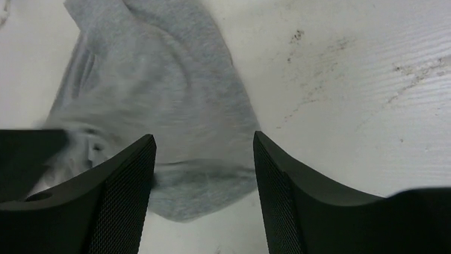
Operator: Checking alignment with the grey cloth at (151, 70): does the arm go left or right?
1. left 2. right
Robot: 1
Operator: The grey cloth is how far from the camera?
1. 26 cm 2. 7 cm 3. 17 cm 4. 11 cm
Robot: 1
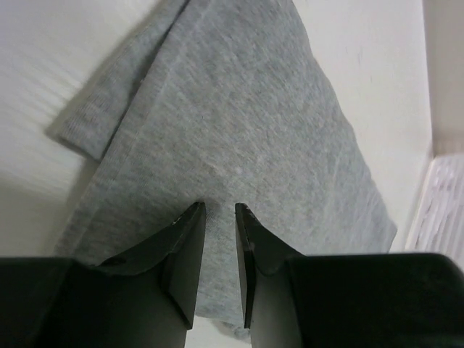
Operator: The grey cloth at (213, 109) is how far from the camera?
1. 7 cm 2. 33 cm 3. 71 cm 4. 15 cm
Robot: 4
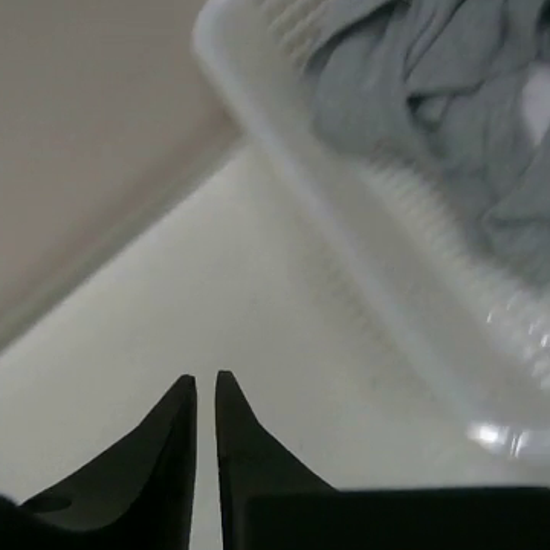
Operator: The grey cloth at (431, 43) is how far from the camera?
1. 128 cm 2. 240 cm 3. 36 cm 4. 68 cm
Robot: 3
